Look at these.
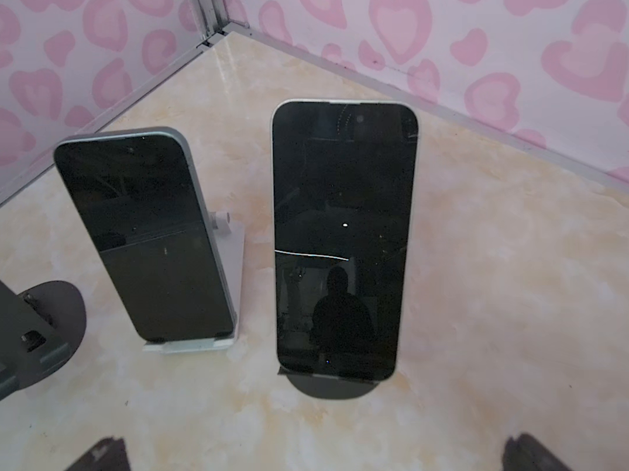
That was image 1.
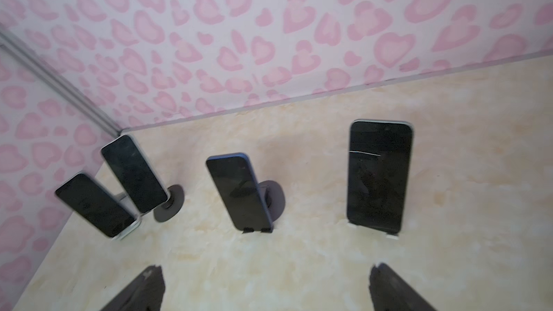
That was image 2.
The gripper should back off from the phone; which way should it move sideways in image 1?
Right
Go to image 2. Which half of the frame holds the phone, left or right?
Right
